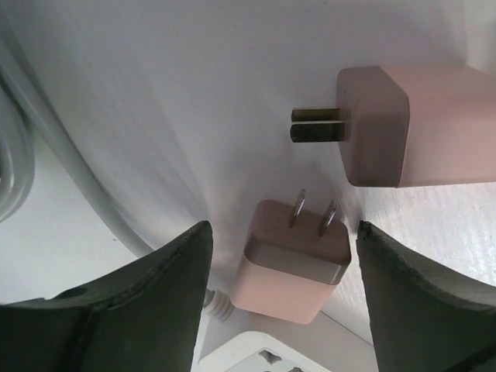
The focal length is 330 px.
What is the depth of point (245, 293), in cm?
14.1
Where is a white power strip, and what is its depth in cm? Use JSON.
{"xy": [255, 342], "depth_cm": 15.2}
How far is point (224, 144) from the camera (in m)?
0.133
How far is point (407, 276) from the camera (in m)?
0.085
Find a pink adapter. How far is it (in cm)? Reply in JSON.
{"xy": [296, 255], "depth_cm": 12.8}
